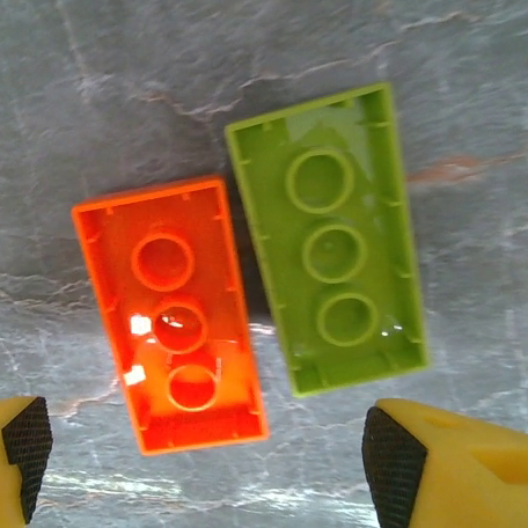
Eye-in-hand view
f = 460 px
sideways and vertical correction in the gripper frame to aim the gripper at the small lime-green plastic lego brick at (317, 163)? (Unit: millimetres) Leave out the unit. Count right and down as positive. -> [23, -47]
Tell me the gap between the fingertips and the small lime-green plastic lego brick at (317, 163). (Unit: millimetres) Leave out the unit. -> 57
